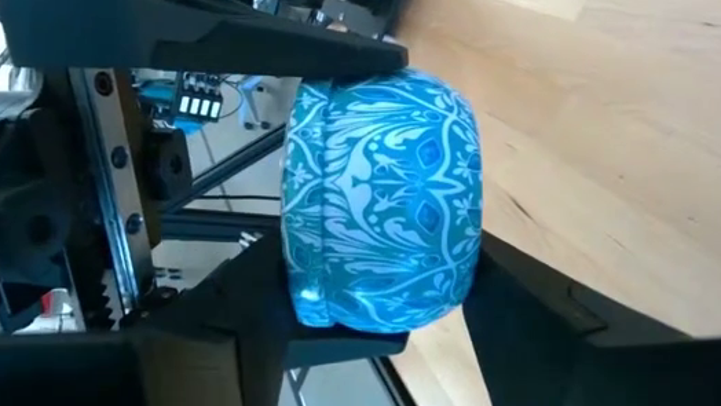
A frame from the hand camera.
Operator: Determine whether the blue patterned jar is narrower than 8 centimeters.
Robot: Yes
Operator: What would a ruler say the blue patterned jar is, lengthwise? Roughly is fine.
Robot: 5 centimeters
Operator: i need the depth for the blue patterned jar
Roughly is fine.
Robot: 8 centimeters
